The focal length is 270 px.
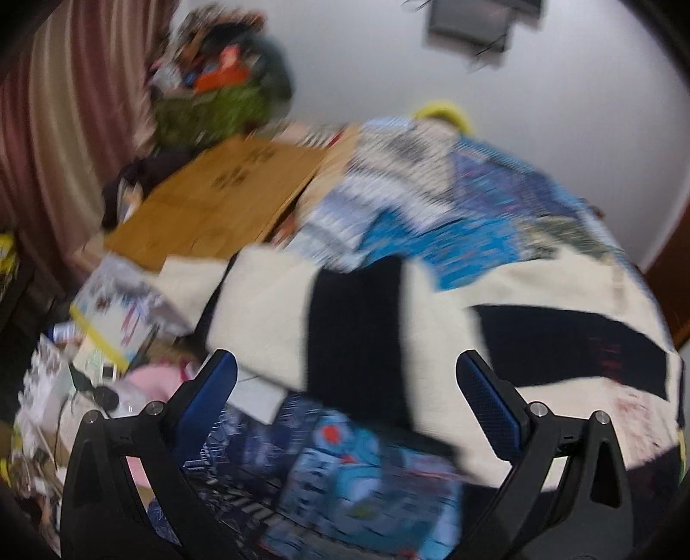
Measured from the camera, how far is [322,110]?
4.269 ft

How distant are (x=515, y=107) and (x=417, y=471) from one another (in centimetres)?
157.7

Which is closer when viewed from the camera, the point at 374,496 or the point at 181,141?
the point at 374,496

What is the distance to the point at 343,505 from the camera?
0.130 metres

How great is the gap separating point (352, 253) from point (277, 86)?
1346 mm

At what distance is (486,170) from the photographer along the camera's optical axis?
1.770ft

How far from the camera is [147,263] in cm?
33.2

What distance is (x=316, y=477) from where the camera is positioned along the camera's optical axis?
0.151 m

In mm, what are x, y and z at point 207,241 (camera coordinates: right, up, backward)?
(-219, 58, -373)

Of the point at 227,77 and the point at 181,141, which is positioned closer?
the point at 227,77

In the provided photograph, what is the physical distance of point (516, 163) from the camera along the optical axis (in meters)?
0.593

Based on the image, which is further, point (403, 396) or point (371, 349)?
point (371, 349)

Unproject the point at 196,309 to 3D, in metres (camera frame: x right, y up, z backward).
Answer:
(-0.183, -0.038, -0.286)

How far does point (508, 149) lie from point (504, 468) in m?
1.570

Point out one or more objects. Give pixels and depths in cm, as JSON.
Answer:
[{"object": "green bin", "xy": [207, 107], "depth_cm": 95.6}, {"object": "sweater", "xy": [388, 327], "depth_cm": 19.9}, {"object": "tan board", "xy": [224, 202], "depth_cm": 44.3}]

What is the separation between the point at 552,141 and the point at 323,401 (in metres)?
1.684

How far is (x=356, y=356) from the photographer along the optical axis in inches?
7.66

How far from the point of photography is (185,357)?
12.94 inches
